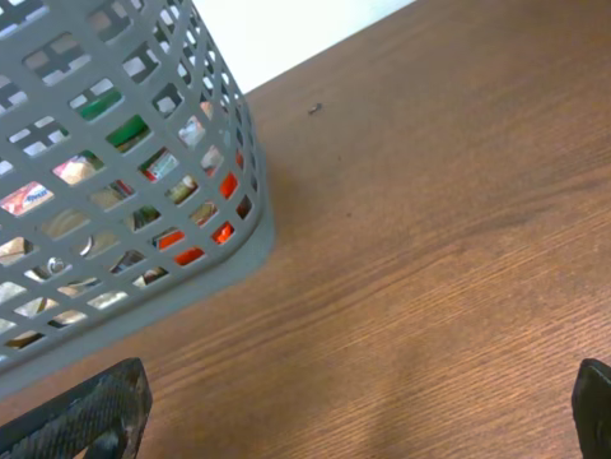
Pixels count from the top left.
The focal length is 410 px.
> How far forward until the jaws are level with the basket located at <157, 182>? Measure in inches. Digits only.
6.6
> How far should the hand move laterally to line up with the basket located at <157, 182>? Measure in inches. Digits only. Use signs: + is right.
-5.0
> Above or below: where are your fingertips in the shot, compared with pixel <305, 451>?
above
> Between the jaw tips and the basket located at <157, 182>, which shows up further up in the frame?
the basket located at <157, 182>
